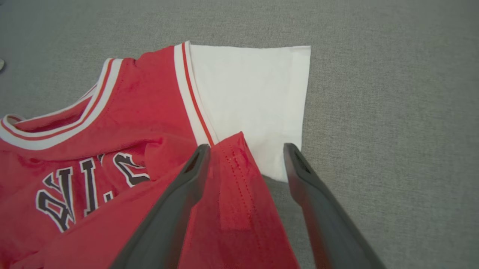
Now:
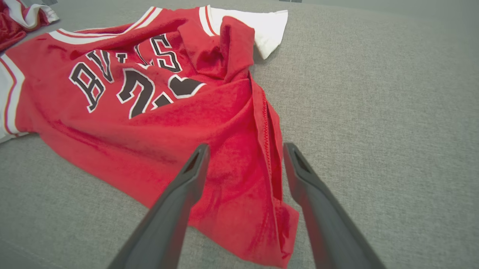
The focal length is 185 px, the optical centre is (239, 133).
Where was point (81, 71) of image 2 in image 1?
[47, 201]
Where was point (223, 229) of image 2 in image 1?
out of view
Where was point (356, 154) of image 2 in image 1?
out of view
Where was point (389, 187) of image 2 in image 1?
out of view
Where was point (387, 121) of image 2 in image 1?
out of view
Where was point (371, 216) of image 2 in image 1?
out of view
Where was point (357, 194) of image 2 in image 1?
out of view
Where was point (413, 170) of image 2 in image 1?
out of view
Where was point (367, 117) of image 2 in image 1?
out of view
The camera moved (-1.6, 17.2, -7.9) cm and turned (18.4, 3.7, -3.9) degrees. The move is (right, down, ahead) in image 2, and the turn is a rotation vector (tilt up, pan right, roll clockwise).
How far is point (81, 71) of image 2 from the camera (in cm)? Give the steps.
Same point in image 1: (47, 201)
Lens distortion: too large to triangulate
Estimated depth ≈ 20.7 cm
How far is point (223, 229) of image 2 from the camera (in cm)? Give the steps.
Same point in image 1: out of view, so can't triangulate
Estimated depth ≈ 11.7 cm
